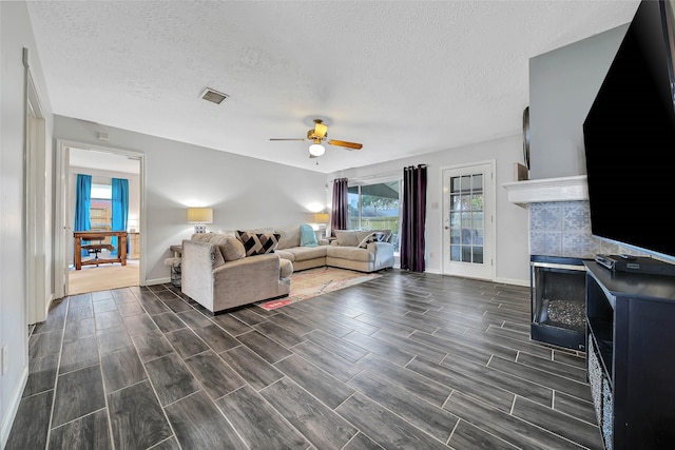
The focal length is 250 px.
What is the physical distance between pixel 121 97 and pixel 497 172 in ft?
17.1

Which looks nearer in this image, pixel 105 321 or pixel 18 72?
pixel 18 72

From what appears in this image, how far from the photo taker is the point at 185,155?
171 inches

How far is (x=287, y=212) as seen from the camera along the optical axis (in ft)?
20.1

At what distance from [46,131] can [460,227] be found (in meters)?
5.73

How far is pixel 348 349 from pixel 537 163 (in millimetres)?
2141

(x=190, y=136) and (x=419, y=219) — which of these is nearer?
(x=190, y=136)

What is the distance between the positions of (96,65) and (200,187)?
2442 mm

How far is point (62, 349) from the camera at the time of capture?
78.0 inches

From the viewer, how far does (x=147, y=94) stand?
2.72 m

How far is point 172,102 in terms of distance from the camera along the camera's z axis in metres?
2.91

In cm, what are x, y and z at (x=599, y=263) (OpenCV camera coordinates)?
(155, 23, 150)

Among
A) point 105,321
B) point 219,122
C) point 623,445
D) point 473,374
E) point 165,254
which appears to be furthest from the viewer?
point 165,254

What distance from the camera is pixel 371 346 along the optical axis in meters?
2.04

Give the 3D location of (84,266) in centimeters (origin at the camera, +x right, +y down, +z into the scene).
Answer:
(-570, 93, 575)

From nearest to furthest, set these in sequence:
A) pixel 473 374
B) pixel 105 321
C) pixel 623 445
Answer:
1. pixel 623 445
2. pixel 473 374
3. pixel 105 321

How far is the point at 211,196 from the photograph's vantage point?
185 inches

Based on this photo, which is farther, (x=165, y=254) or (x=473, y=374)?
(x=165, y=254)

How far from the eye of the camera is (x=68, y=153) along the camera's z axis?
11.5 ft

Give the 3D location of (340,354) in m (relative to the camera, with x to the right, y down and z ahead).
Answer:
(0.02, 0.98, 1.91)

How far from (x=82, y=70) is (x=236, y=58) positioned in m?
1.47

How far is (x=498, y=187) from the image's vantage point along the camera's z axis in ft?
13.8

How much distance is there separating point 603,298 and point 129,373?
3.02 m
